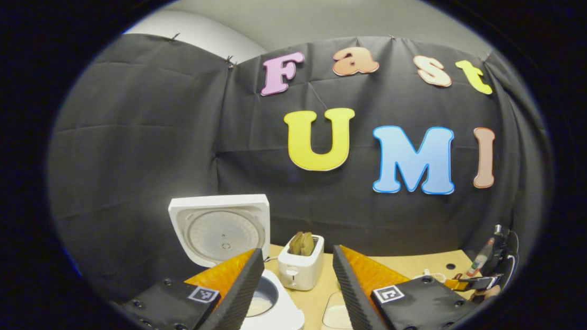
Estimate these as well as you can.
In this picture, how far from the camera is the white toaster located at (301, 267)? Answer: About 47.3 cm
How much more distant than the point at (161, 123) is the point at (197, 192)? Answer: About 20.1 cm
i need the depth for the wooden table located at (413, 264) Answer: About 52.4 cm
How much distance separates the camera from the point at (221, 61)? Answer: About 104.8 cm
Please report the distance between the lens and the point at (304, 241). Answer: About 55.0 cm
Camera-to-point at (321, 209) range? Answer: About 79.4 cm
